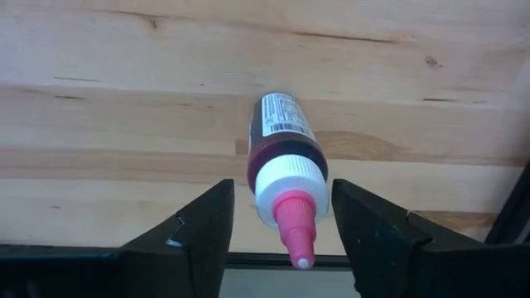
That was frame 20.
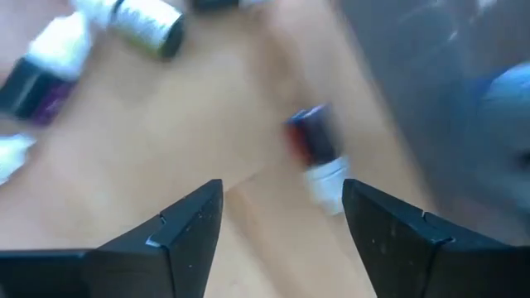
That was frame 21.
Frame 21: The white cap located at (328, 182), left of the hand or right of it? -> right
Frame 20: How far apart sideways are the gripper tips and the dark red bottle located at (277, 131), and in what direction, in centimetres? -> 0.5 to the left
